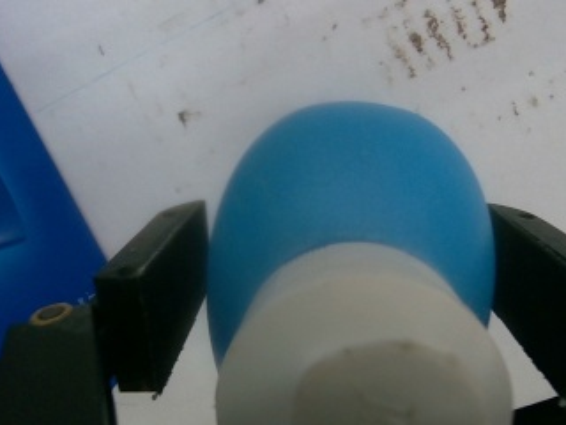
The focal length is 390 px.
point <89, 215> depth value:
0.24 meters
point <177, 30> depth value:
0.21 meters
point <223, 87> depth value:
0.22 meters
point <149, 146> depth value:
0.23 meters
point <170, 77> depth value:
0.22 meters
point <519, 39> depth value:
0.20 meters
